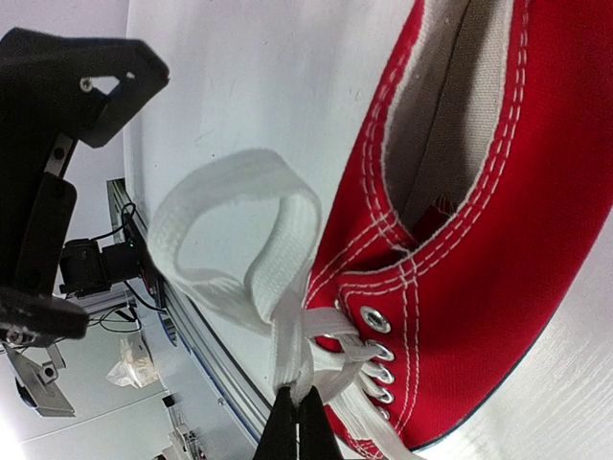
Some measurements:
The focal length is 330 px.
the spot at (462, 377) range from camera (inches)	3.2
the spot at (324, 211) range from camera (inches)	6.8
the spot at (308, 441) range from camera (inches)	2.6
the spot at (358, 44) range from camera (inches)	5.1
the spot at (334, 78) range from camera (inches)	5.7
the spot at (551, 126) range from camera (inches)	1.9
